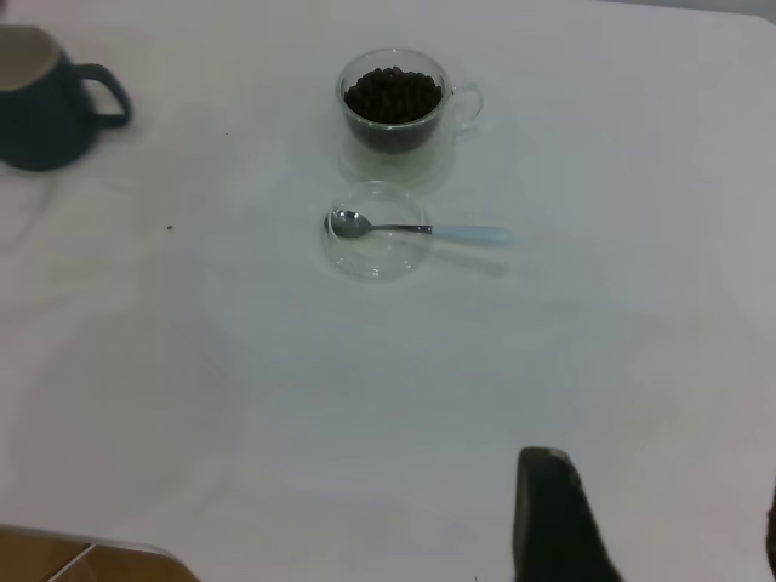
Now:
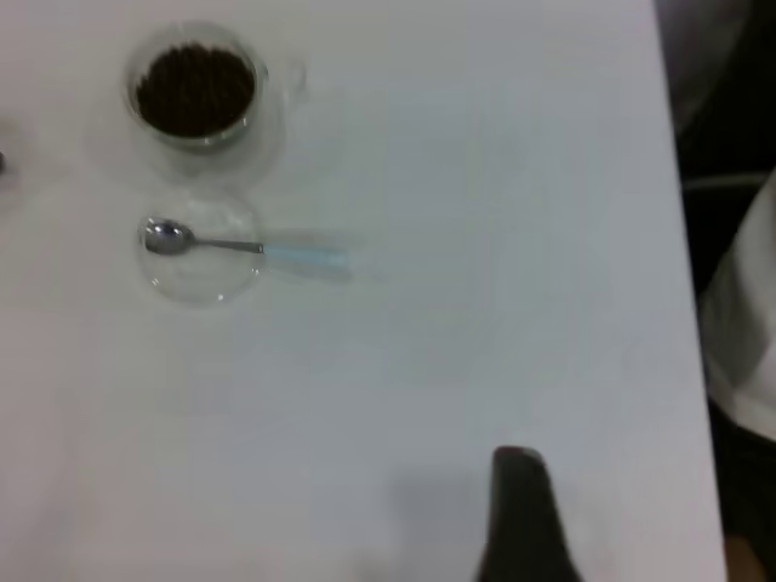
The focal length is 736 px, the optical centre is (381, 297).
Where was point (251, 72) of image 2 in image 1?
[440, 88]
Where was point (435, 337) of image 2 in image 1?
[592, 330]
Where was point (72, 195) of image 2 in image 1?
[272, 187]
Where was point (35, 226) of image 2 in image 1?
[238, 206]
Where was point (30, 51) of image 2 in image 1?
[255, 86]
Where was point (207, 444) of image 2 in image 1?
[363, 395]
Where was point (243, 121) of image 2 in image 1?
[429, 118]
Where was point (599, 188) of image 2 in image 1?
[759, 221]
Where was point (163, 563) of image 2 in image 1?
[308, 496]
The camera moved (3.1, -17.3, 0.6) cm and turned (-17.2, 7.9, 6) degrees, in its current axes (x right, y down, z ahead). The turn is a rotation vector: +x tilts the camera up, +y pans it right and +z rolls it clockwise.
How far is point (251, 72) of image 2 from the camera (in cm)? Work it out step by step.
Same point in image 1: (440, 88)
Lens distortion: small
With the camera's turn undone = (440, 88) rotated by (17.2, -7.9, -6) degrees = (301, -182)
Parallax in y = -182 - 72 = -254 px
Pixels from centre = -182 - 297 = -479 px
Depth = (focal length · move down - pixels from centre · move ahead) / parallax = (736 · (-17.3) - (-479) · 0.6) / (-254) = (-12732.8 - (-287.4)) / (-254) = -12445.4 / (-254) = 49.0 cm
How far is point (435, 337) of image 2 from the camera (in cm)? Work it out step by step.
Same point in image 1: (592, 330)
Lens distortion: small
With the camera's turn undone = (592, 330) rotated by (17.2, -7.9, -6) degrees = (481, 90)
Parallax in y = 90 - 337 = -247 px
Pixels from centre = 90 - 297 = -207 px
Depth = (focal length · move down - pixels from centre · move ahead) / parallax = (736 · (-17.3) - (-207) · 0.6) / (-247) = (-12732.8 - (-124.2)) / (-247) = -12608.6 / (-247) = 51.0 cm
